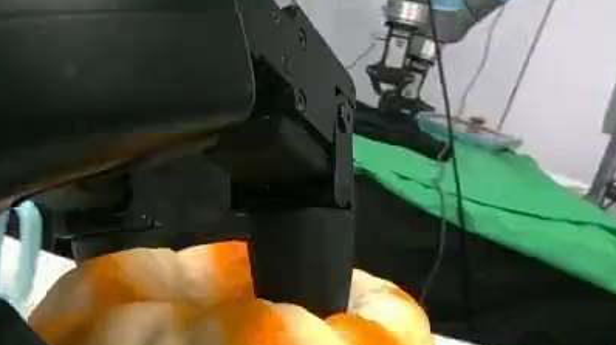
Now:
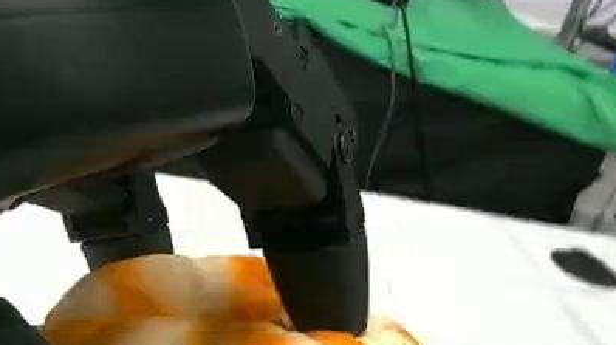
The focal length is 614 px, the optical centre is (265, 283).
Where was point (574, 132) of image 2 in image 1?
[615, 287]
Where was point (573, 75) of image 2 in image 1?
[610, 233]
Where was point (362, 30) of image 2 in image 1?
[416, 182]
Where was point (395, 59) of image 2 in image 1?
[446, 210]
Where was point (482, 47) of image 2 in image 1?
[524, 203]
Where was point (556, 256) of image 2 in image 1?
out of view
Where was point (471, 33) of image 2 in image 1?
[511, 189]
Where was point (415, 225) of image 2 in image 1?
out of view
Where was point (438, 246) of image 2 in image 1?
out of view
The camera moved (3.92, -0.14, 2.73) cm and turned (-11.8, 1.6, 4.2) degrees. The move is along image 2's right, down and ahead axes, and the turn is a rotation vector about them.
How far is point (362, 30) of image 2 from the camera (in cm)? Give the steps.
In image 1: (416, 182)
Lens distortion: small
With the camera's turn undone = (416, 182) rotated by (11.8, -1.6, -4.2) degrees = (393, 36)
Parallax in x = 393 - 362 = 31 px
Pixels from centre = 393 - 265 = 128 px
Depth = (focal length × move right - pixels from centre × move ahead) / parallax = (614 × 3.92 - 128 × 2.73) / 31 = (2406.88 - 349.44) / 31 = 2057.44 / 31 = 66.4 cm
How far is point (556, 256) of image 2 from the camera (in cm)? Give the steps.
In image 1: out of view, so can't triangulate
Depth by eye ≈ 51.5 cm
